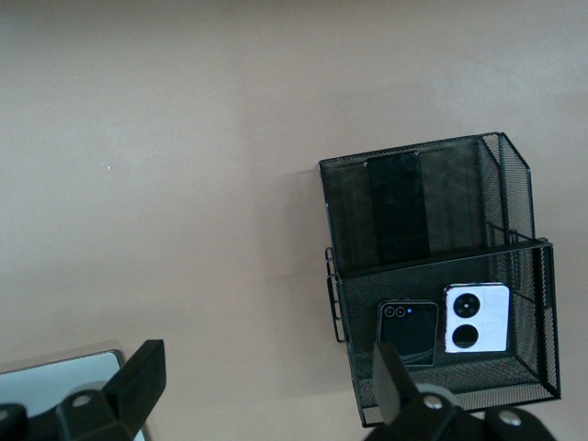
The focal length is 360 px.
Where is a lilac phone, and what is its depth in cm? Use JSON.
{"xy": [477, 317], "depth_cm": 42.8}
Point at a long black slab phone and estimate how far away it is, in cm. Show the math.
Position in the image: (396, 207)
Edge pixels: (372, 211), (423, 204)
Apparent span = √((423 - 372)² + (211 - 204)²) = 51 px
True span ≈ 7.9 cm
Distance = focal length · true span / apparent span = 360 · 7.9 / 51 = 55.8 cm
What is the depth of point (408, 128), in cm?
53.1
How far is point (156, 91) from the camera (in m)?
0.523
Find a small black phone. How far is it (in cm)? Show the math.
Position in the image: (408, 333)
Edge pixels: (377, 330), (436, 334)
Apparent span = √((436 - 377)² + (334 - 330)²) = 59 px
True span ≈ 7.3 cm
Distance = focal length · true span / apparent span = 360 · 7.3 / 59 = 44.5 cm
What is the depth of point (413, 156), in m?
0.529
